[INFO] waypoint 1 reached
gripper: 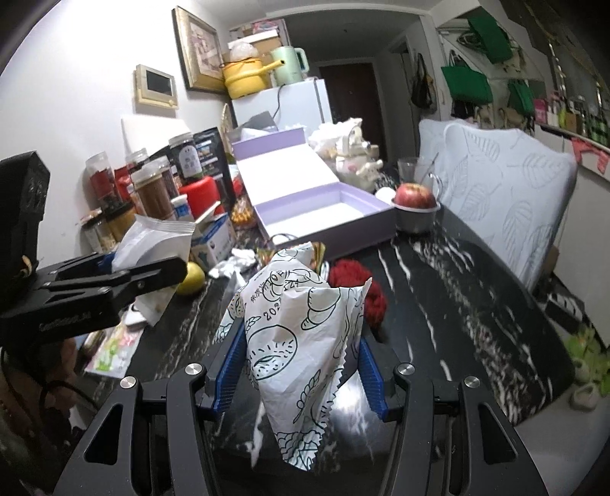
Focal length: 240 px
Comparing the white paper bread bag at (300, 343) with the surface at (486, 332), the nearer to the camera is the white paper bread bag at (300, 343).
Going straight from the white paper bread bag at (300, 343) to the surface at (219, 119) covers 52.1 in.
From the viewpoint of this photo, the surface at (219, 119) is 41.4 in away.
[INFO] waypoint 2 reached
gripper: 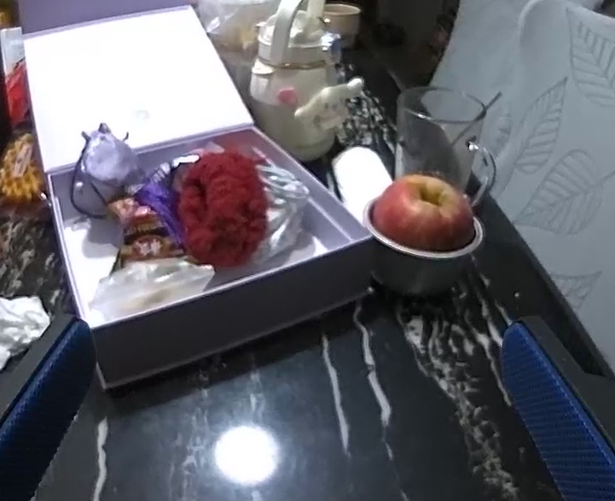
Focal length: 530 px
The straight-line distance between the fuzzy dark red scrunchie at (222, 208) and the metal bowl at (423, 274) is 6.2 in.
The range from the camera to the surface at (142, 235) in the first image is 6.2 in.
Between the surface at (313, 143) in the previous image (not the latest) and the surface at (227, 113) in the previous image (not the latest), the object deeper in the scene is the surface at (227, 113) in the previous image (not the latest).
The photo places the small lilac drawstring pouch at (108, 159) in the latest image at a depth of 17.0 in.
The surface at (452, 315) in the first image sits 9.1 in from the camera.
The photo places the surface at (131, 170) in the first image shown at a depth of 15.6 in.
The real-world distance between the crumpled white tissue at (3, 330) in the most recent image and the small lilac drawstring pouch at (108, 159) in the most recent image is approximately 6.9 in.
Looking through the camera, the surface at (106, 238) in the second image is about 18.3 in away.
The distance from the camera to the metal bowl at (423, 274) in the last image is 15.3 in.
